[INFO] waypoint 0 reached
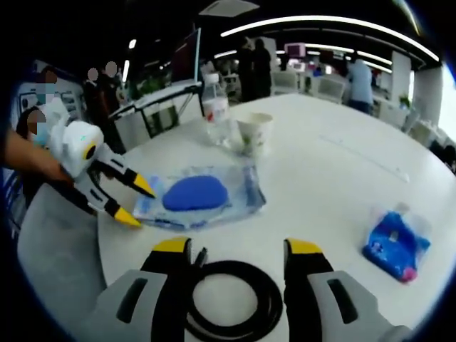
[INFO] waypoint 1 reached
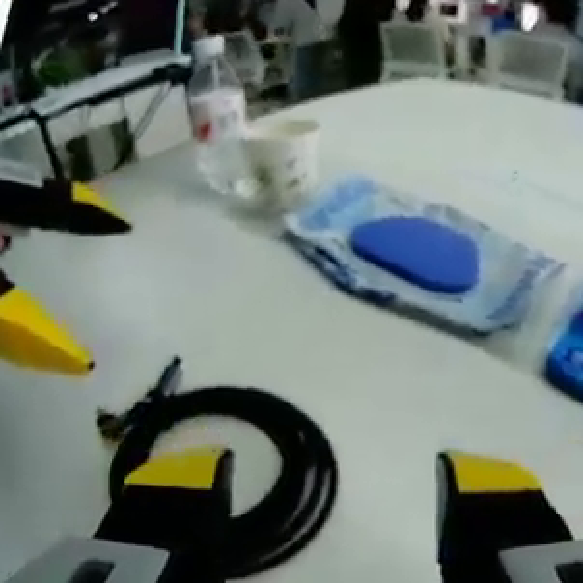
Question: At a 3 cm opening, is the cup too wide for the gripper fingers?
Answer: yes

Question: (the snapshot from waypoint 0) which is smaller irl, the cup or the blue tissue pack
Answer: the cup

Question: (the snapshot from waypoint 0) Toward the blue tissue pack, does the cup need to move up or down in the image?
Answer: down

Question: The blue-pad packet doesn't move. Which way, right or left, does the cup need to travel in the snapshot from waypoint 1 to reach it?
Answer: right

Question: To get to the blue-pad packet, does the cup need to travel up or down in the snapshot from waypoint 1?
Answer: down

